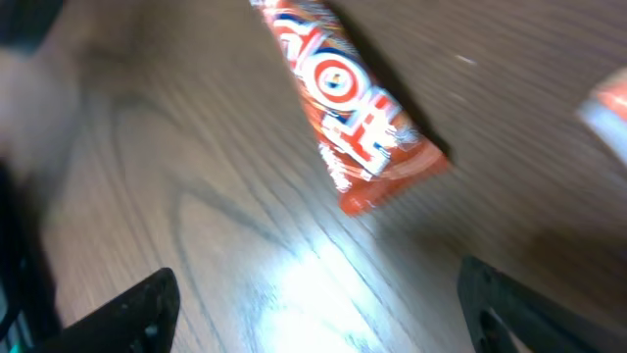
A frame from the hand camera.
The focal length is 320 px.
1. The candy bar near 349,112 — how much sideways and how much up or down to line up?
right 1.7 cm, then up 3.7 cm
